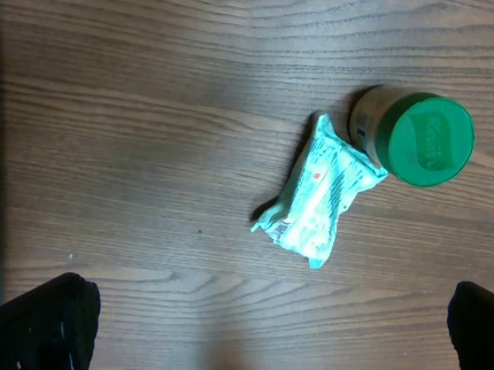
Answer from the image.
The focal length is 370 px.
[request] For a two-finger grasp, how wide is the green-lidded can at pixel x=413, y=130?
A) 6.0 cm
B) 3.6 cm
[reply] A
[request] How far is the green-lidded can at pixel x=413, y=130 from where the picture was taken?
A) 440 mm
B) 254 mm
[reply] B
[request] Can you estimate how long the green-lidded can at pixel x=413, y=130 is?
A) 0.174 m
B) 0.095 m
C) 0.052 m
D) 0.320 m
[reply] B
